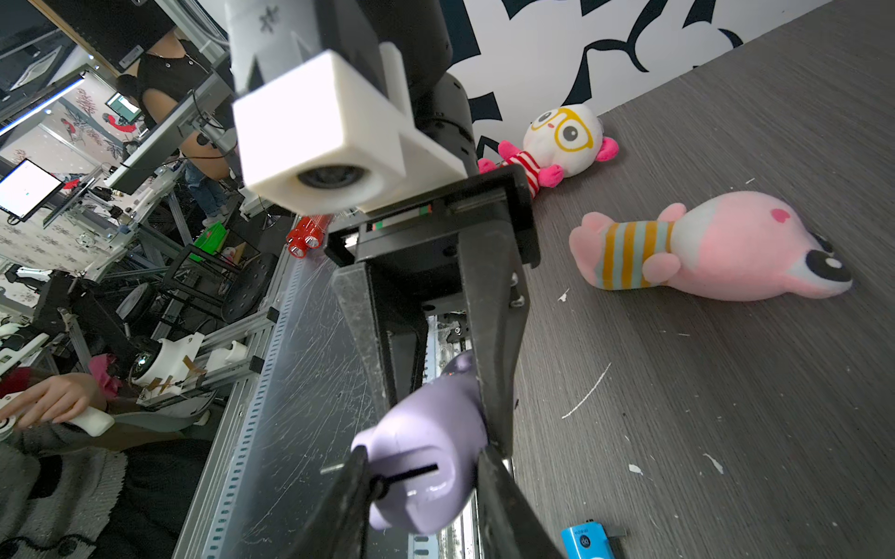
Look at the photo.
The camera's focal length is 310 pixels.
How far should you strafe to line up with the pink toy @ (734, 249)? For the fingers to line up with the pink toy @ (734, 249), the hand should shift 26.0 centimeters right.
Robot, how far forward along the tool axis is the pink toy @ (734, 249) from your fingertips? In the gripper's forward direction, the gap from the tips to the pink toy @ (734, 249) measures 19.3 centimeters.
